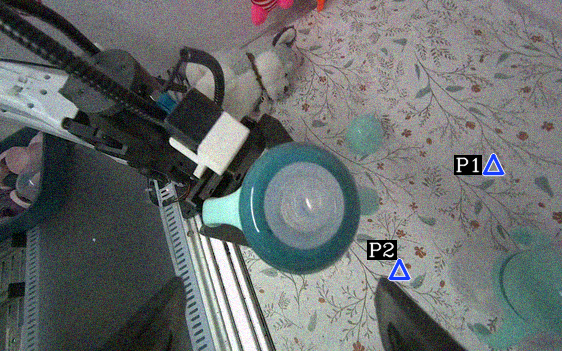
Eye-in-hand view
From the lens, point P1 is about 15 inches away.
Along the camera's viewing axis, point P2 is 15 inches out.
